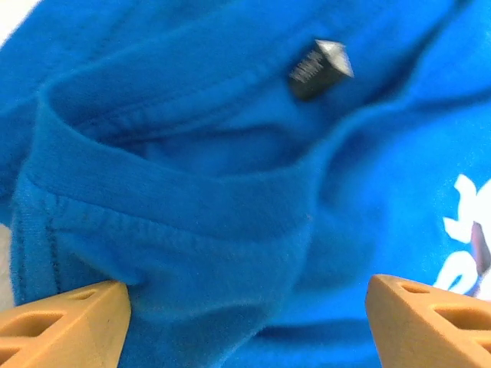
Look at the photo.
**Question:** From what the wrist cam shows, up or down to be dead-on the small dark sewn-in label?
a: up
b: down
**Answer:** a: up

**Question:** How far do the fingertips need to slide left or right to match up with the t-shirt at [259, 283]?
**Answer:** 0.5 cm right

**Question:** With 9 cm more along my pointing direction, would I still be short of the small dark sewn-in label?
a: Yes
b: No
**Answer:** b: No

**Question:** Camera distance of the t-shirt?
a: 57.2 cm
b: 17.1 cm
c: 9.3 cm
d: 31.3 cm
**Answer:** c: 9.3 cm

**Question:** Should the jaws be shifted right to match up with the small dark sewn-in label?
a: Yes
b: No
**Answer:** a: Yes

